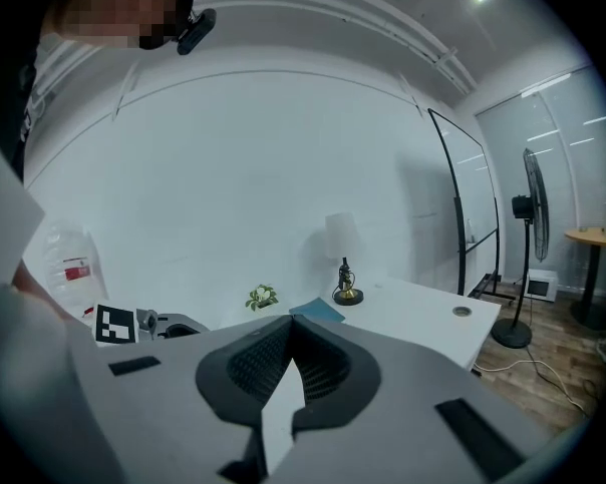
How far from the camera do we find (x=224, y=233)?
0.617m

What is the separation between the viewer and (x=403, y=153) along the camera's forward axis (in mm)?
884

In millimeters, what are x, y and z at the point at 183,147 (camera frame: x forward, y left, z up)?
(564, 600, 477)

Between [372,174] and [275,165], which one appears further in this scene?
[372,174]

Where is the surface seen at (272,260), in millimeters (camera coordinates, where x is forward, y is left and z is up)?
(667, 137, -81)

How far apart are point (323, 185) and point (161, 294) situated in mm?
958

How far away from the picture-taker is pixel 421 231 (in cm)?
91.4

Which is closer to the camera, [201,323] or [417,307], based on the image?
[417,307]

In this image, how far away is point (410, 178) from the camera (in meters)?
0.892

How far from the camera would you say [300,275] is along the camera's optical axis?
2.289 feet

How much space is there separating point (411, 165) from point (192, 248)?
1.442m

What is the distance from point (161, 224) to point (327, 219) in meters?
0.762

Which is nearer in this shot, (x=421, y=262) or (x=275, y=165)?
(x=275, y=165)

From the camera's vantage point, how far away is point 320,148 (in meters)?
0.729

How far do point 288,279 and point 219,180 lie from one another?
557 mm

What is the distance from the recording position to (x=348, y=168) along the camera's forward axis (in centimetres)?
76.7

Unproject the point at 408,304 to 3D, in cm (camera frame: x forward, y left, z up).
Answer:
(50.0, -41.0, -24.0)

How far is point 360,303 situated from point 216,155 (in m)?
0.940

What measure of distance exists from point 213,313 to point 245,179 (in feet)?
2.087

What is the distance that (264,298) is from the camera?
0.553 m

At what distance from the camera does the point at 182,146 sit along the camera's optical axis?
0.562 m

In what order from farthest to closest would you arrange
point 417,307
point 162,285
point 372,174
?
point 372,174 → point 162,285 → point 417,307

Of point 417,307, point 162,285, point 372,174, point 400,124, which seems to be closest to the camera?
point 417,307
